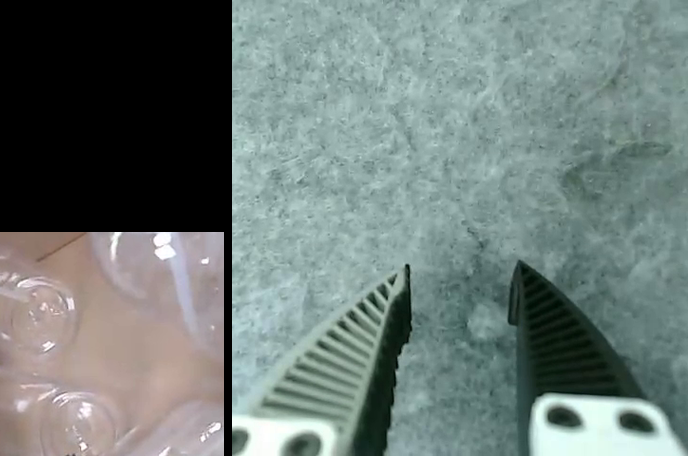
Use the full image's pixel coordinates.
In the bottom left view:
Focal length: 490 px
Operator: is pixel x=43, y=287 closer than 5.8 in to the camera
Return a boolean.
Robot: false
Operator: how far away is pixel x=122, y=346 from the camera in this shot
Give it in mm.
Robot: 205 mm
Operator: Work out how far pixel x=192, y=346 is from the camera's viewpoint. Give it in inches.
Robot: 7.5 in
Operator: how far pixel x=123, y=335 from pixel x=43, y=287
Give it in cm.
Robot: 4.5 cm
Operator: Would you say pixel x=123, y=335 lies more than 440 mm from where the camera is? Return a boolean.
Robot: false
